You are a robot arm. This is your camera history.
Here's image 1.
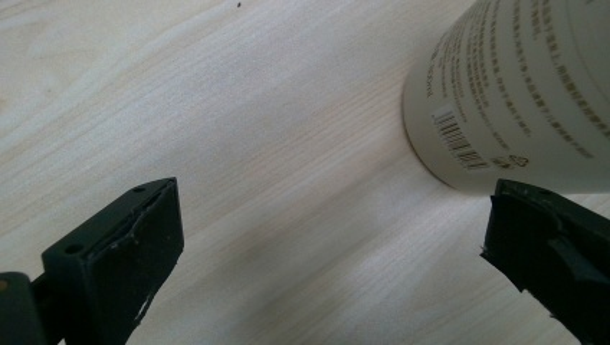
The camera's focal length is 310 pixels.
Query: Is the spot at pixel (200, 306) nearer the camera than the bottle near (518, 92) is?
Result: No
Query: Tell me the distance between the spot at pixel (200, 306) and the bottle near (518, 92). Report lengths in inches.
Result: Approx. 5.4 inches
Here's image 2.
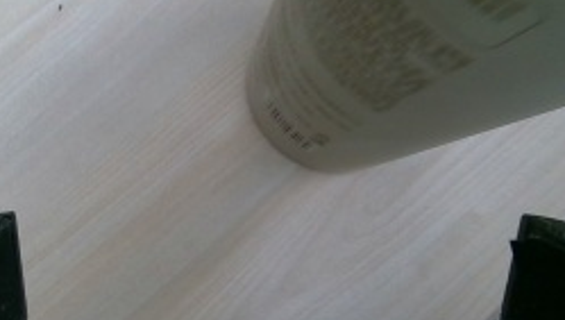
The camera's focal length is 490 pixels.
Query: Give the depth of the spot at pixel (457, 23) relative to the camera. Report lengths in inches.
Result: Approx. 3.8 inches
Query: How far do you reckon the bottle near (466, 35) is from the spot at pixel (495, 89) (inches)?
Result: Approx. 0.7 inches
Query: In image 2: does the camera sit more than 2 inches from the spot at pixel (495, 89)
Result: Yes
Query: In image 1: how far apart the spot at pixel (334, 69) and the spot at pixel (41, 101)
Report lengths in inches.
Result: Approx. 5.1 inches
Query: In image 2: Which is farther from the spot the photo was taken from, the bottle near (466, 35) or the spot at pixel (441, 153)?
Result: The spot at pixel (441, 153)
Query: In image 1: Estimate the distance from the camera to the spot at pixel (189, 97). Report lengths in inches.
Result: Approx. 5.5 inches
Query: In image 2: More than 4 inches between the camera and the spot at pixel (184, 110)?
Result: Yes
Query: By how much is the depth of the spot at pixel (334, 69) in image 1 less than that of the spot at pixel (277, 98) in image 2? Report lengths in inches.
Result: 1.3 inches
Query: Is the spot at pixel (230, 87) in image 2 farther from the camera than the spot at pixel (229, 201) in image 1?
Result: Yes
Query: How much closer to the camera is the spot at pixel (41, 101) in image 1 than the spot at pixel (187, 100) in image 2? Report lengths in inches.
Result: 3.2 inches
